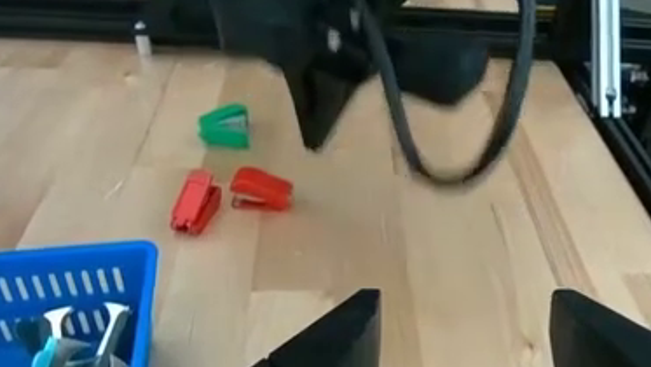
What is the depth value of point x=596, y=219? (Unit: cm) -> Its depth is about 39.4 centimeters.
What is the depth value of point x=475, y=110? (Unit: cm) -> Its depth is about 50.3 centimeters.
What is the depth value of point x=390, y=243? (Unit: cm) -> Its depth is about 37.3 centimeters.
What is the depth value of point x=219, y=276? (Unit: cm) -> Its depth is about 35.1 centimeters.
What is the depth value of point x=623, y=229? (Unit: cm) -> Its depth is about 38.4 centimeters.
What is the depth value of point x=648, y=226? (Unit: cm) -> Its depth is about 38.8 centimeters.
